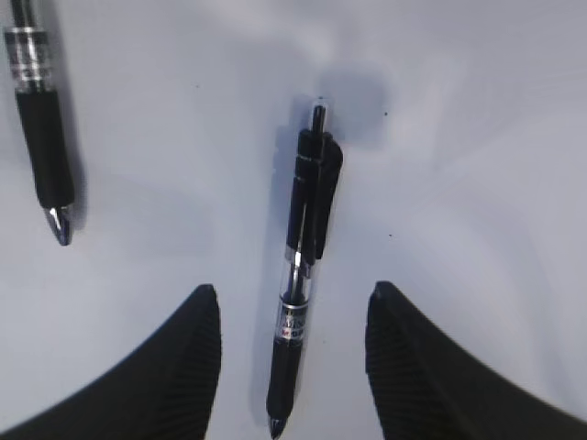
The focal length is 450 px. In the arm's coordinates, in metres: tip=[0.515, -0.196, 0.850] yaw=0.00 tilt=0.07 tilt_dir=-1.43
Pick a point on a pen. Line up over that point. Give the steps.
Pen: pixel (318, 160)
Going straight down, the gripper lands at: (287, 215)
Offset right in the picture ≈ 0.010 m
Offset up in the picture ≈ 0.021 m
Picture right, in the arm's axes = (cos(yaw), sin(yaw)) = (cos(0.00), sin(0.00)) = (1.000, 0.000)
Picture up, in the arm's axes = (-sin(yaw), cos(yaw)) = (0.000, 1.000)
Move = offset right × picture right + offset up × picture up = 0.010 × (1.000, 0.000) + 0.021 × (0.000, 1.000) = (0.010, 0.021) m
Goal = tip + move = (0.515, -0.196) + (0.010, 0.021) = (0.525, -0.175) m
Length of the move = √(0.010² + 0.021²) = 0.023 m
Already lined up (within 0.02 m)? 0.023 ≥ 0.02, so no
